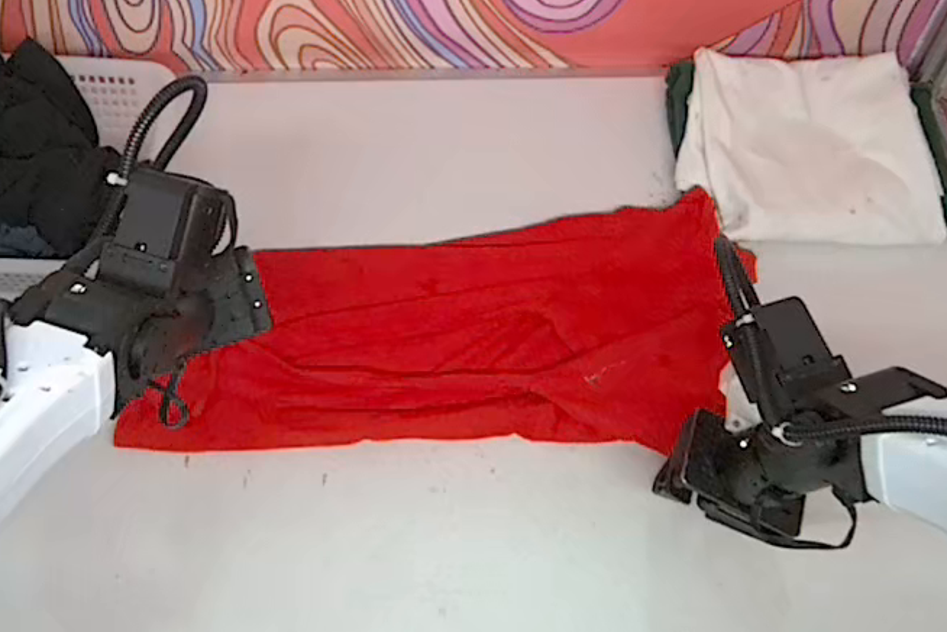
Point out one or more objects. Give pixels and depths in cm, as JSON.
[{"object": "black garment in basket", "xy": [29, 157], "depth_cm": 100.5}]
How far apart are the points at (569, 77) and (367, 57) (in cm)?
24.5
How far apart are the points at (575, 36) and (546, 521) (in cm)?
58.2
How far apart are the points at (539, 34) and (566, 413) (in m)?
0.497
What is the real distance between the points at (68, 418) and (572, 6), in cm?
83.9
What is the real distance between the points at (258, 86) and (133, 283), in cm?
65.8
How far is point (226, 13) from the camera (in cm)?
122.4
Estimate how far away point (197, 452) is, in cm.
94.2
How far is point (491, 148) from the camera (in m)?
1.217
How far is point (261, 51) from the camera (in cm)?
126.2
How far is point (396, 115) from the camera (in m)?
1.273
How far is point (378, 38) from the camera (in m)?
1.258
